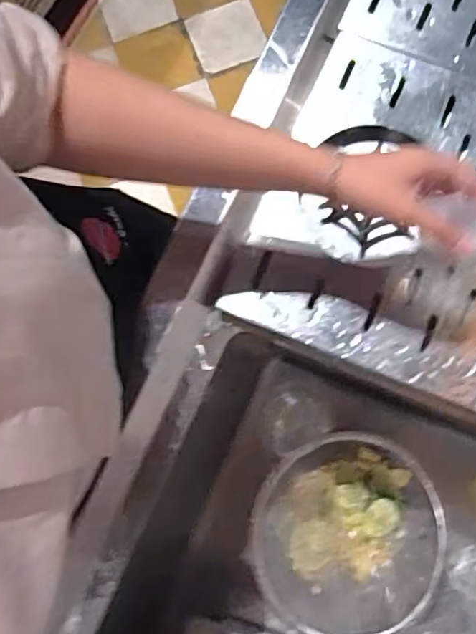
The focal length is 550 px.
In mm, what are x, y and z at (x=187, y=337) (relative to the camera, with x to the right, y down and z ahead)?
(-40, 14, 538)

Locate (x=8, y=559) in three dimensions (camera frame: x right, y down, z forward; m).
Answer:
(-0.092, 0.100, 0.275)

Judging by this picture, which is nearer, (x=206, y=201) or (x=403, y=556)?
(x=206, y=201)

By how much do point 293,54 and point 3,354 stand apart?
438 millimetres

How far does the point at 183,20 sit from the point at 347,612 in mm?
1430

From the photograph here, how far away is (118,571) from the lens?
53.4 cm

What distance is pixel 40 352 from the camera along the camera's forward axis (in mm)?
269

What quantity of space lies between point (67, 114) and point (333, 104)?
0.874 ft

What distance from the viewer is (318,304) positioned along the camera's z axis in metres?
0.51

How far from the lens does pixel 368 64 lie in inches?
20.96

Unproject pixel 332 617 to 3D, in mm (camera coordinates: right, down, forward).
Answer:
(127, 366, 723)

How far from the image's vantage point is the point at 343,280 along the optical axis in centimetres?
50.7

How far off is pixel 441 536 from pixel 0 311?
634 millimetres

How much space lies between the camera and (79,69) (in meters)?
0.38

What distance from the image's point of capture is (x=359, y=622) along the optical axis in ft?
2.32

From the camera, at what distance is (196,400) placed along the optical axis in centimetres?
53.9

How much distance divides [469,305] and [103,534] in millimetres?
379

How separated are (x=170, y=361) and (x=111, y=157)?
0.20 meters

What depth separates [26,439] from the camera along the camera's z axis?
0.898ft
